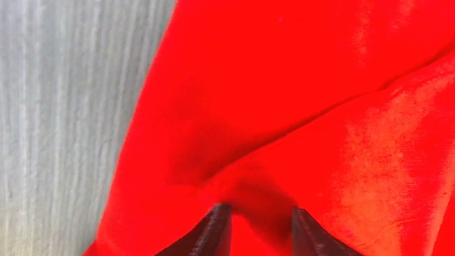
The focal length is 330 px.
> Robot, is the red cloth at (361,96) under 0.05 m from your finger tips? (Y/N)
N
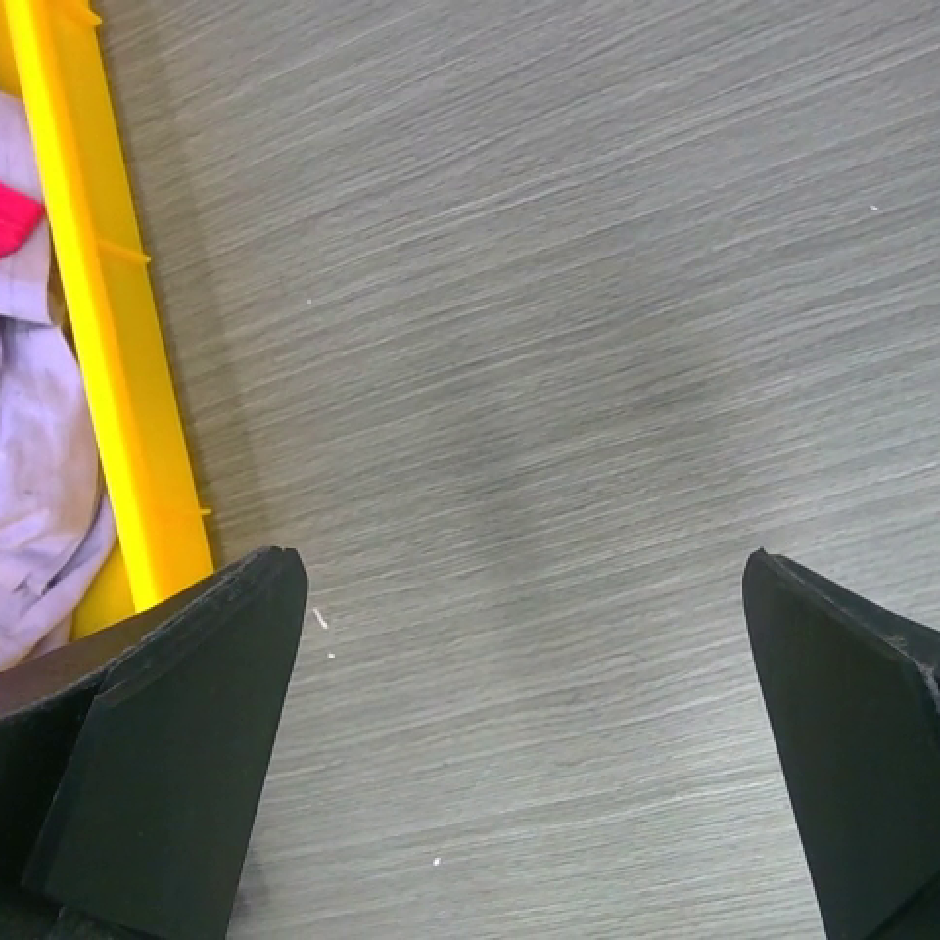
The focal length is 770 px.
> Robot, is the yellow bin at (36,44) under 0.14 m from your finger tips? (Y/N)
N
